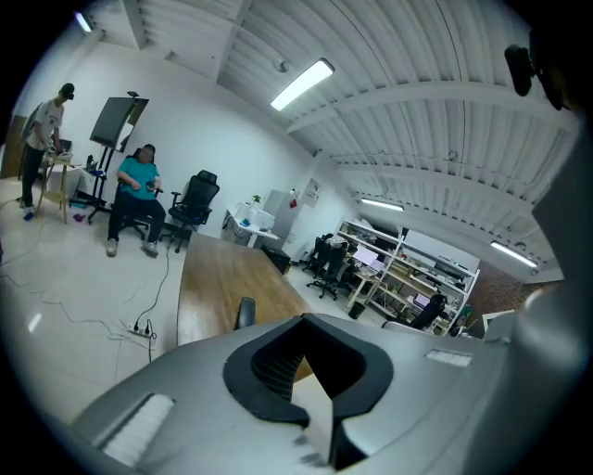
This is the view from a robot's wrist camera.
Prompt: the table located at (213, 279) further from lens than the point at (406, 250)
Write 1 for yes and 0 for no.
Response: 0

Prompt: the point at (403, 261) vs the handset located at (243, 313), which is further away
Response: the point at (403, 261)

Prompt: Is the point at (352, 144) set back farther from the camera than the point at (192, 134)? Write 1 for yes and 0 for no.
Response: 1

Prompt: When you look at this picture and think about how far things are from the camera, which would you say is nearer, the point at (355, 216) or the point at (240, 204)?
Response: the point at (240, 204)

